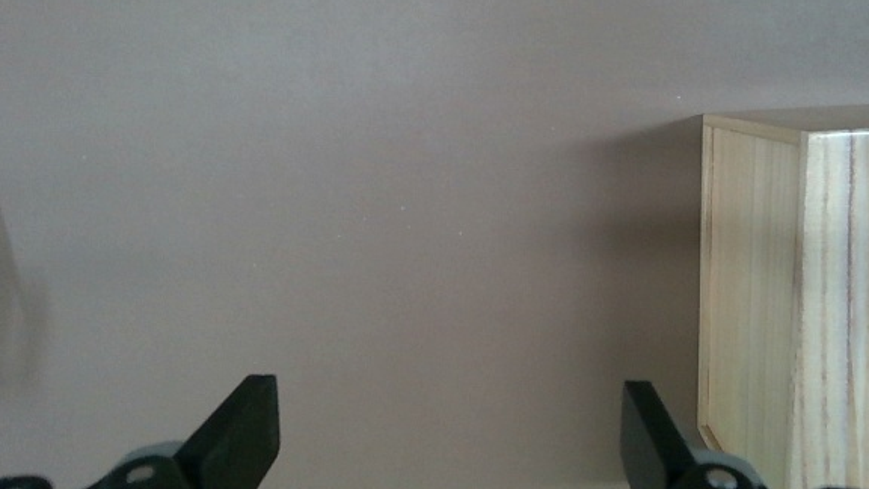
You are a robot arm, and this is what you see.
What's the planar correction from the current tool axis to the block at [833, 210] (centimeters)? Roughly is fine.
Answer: The alignment correction needed for the block at [833, 210] in the gripper's own frame is 24 centimeters right and 3 centimeters up.
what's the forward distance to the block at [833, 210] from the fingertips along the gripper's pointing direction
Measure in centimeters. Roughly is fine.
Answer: Along where the gripper points, the separation between its tips and the block at [833, 210] is 22 centimeters.
